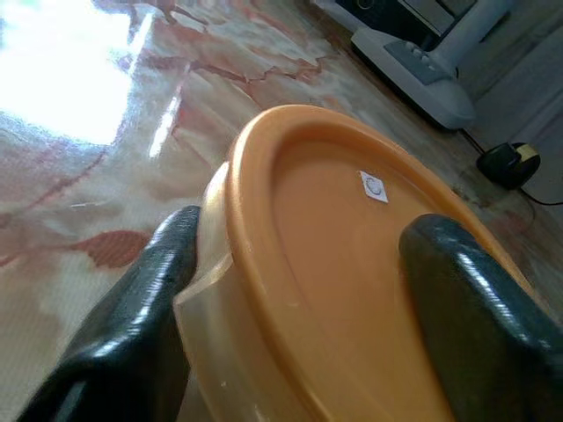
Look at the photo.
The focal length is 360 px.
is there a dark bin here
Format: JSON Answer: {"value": false}
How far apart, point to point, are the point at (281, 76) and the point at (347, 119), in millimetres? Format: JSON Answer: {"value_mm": 181}
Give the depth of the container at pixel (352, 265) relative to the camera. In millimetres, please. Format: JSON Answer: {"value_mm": 99}
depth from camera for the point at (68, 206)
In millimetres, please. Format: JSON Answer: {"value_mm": 114}
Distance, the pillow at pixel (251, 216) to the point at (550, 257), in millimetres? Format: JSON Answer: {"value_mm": null}
